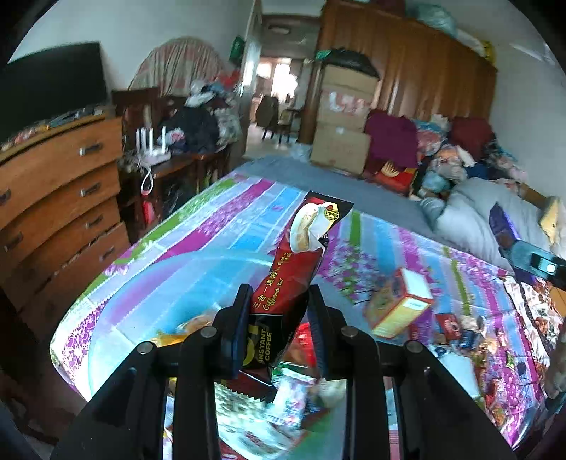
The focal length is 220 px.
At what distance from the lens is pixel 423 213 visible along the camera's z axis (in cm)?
105.5

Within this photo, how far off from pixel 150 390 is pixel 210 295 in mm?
373

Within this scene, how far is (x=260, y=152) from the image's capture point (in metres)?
3.265

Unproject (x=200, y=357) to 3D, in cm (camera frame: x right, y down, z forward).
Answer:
(-2.8, 4.1, 6.2)

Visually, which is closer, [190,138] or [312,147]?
[190,138]

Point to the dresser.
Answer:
(59, 184)

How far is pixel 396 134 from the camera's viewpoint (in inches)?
54.23

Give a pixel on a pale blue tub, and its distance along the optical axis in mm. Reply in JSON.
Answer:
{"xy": [148, 293], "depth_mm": 356}

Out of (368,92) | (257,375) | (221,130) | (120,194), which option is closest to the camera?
(257,375)

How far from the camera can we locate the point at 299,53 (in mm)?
3150

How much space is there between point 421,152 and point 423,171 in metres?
0.176

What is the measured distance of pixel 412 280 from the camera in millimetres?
350

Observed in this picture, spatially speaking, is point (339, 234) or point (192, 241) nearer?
point (192, 241)

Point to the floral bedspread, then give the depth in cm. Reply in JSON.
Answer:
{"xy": [389, 247], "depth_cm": 68.8}

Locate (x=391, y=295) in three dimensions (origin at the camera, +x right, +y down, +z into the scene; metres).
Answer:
(0.207, 0.112, 0.363)

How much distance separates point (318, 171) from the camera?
1197mm

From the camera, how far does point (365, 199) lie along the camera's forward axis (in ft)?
3.313

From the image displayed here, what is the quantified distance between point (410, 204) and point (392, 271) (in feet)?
2.497

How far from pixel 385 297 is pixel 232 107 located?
207.7cm

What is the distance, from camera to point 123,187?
1.059 m
